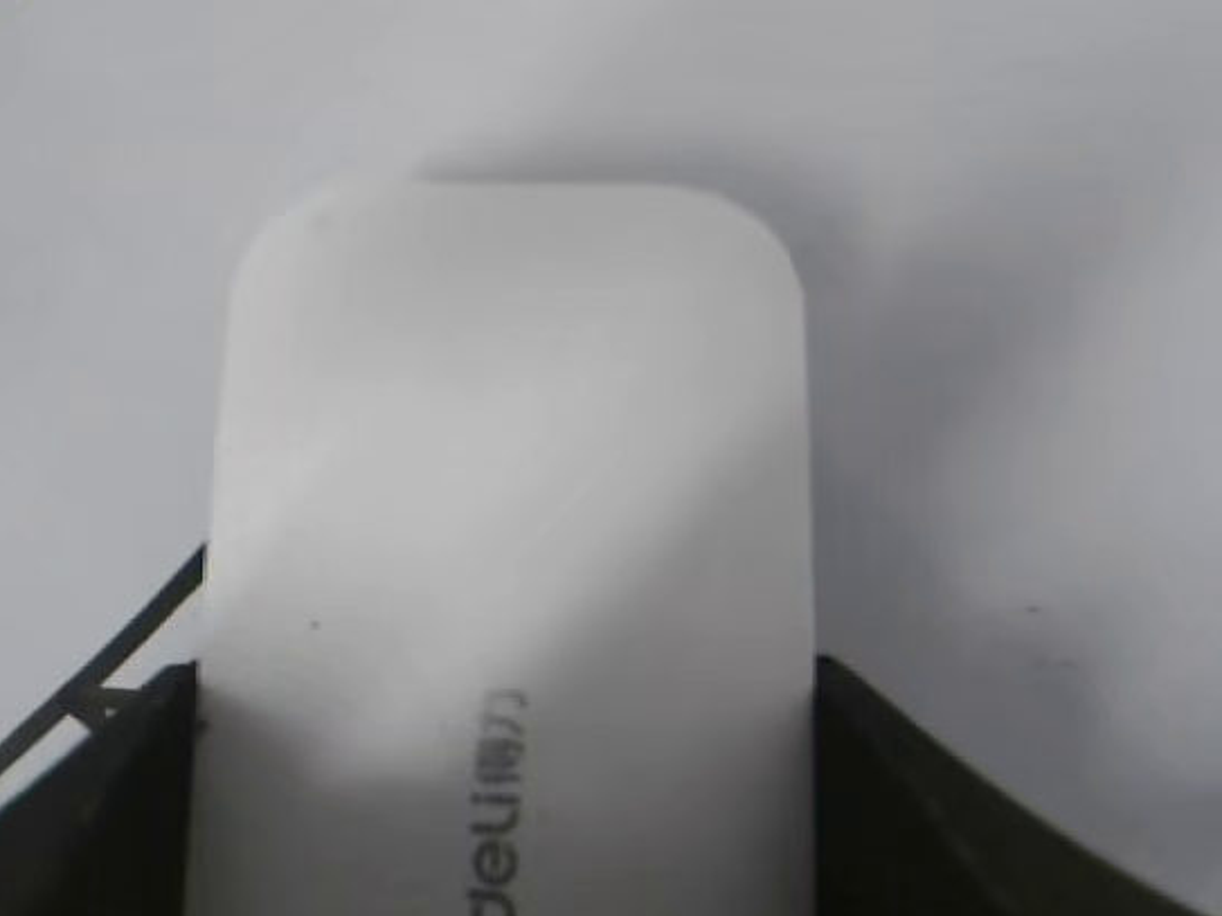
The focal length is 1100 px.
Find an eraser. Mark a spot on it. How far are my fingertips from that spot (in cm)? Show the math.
Where the fingertips would meet: at (496, 730), depth ≈ 12.1 cm
Eraser: at (502, 653), depth ≈ 10.8 cm
Forward = object depth - fingertip depth = 10.8 - 12.1 = -1.3 cm
Right of the fingertips ≈ 0.1 cm
Down from the fingertips ≈ -1.0 cm
Straight-line distance = √(forward² + right² + down²) = √((-1.3)² + 0.1² + (-1.0)²) = 1.6 cm
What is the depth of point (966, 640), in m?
0.160
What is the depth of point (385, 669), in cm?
10.8
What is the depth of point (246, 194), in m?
0.178
